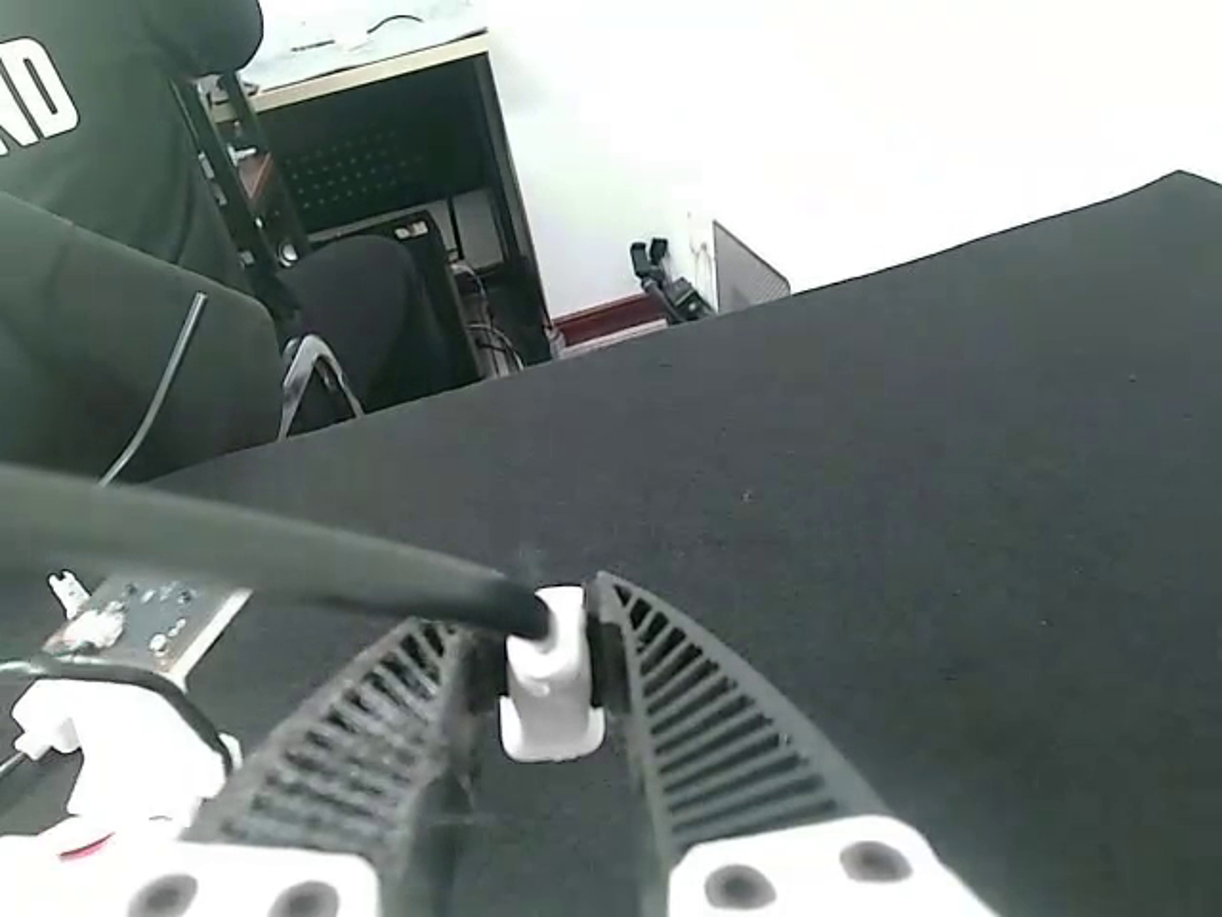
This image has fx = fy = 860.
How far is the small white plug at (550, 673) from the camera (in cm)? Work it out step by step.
True span ~ 1.1 cm
Opposite edges: (506, 673), (590, 673)
Span in the image = 590 - 506 = 84 px
Distance = focal length * true span / span in the image = 860 * 1.1 / 84 = 11.3 cm
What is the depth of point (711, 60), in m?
1.240
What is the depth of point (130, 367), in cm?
49.5
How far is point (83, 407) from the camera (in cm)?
48.7
